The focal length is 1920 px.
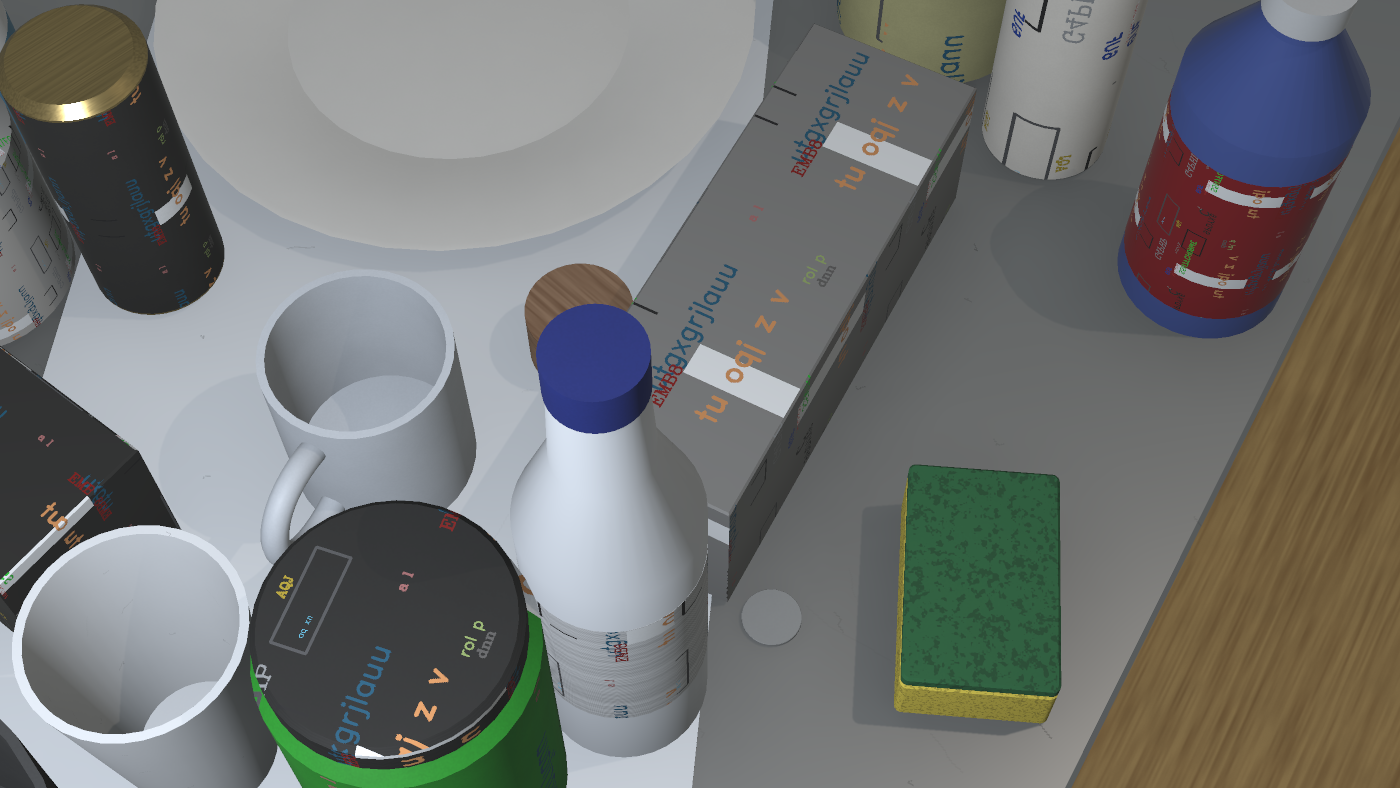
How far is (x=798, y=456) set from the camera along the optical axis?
723 millimetres

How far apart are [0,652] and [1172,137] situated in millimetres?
470

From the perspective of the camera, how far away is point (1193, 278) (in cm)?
74.2

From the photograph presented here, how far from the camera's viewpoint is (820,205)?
715 mm

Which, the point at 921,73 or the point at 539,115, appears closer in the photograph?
the point at 921,73

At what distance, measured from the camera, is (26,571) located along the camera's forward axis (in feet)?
2.14

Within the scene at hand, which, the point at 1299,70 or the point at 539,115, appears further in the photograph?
the point at 539,115

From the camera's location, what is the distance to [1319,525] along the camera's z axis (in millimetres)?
1518

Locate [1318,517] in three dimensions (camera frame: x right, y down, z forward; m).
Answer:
(0.490, 0.098, 1.521)

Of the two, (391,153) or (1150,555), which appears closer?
(1150,555)

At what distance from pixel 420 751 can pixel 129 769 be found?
0.13 meters

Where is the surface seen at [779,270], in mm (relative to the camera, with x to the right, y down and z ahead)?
(29, -45, 700)

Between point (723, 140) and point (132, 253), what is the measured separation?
0.819 feet

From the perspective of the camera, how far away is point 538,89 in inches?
32.71

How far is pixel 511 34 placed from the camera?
2.776ft

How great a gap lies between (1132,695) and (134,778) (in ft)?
3.19

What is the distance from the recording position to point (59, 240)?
765mm
